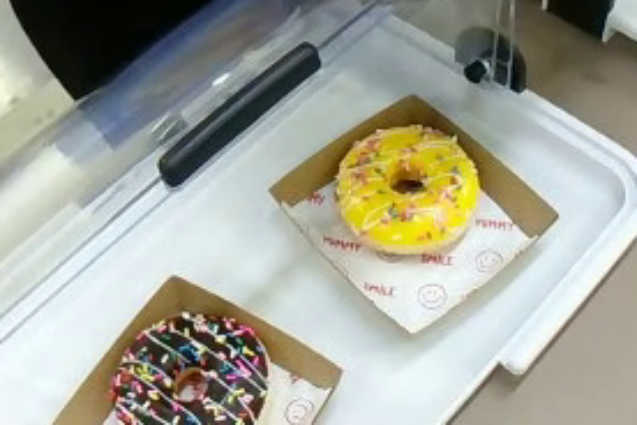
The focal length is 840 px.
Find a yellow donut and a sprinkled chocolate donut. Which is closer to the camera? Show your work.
Yellow donut: at (405, 181), depth ~ 54.7 cm
Sprinkled chocolate donut: at (188, 393), depth ~ 46.3 cm
Compare the depths: 46.3 < 54.7
Closer: sprinkled chocolate donut
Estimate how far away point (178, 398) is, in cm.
46.3
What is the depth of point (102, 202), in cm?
56.5
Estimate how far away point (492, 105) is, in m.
0.59
